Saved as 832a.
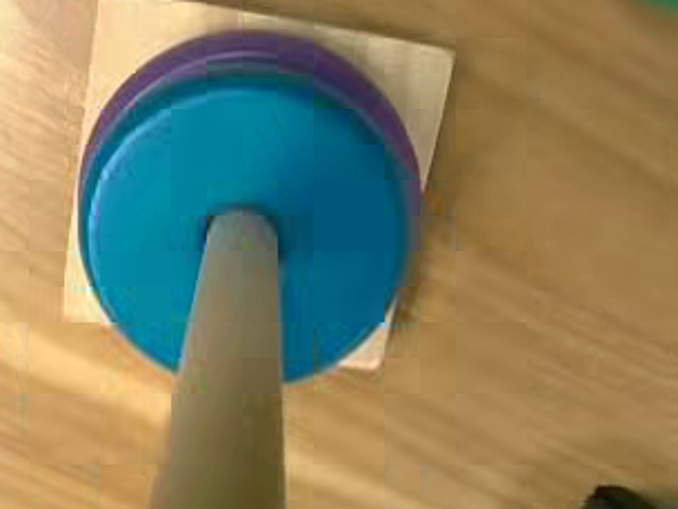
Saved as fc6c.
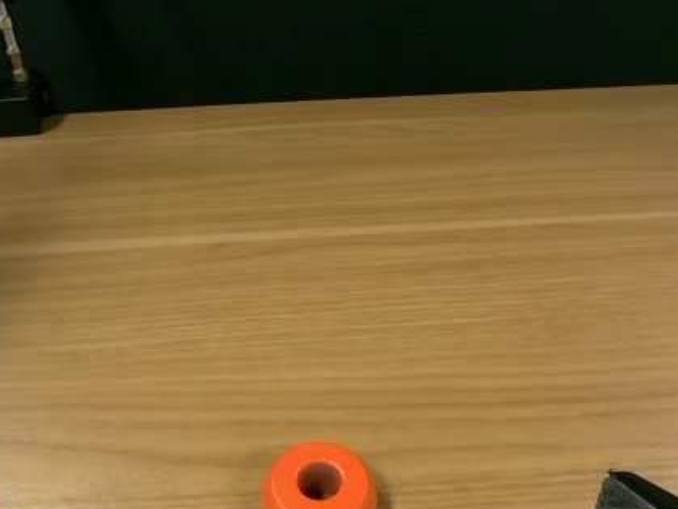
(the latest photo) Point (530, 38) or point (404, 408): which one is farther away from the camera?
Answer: Point (530, 38)
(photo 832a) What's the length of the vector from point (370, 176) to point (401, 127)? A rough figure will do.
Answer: Approx. 27 mm
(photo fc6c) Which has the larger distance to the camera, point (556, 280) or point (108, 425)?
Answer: Point (556, 280)
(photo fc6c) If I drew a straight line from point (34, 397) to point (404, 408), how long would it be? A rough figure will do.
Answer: Approx. 179 mm
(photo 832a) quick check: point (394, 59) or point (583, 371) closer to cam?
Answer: Point (394, 59)
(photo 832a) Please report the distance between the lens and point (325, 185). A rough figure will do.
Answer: Approx. 169 mm
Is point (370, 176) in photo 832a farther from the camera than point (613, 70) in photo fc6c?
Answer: No
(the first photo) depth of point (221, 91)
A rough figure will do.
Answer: Approx. 161 mm
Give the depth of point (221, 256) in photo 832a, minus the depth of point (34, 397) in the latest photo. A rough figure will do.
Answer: -148 mm
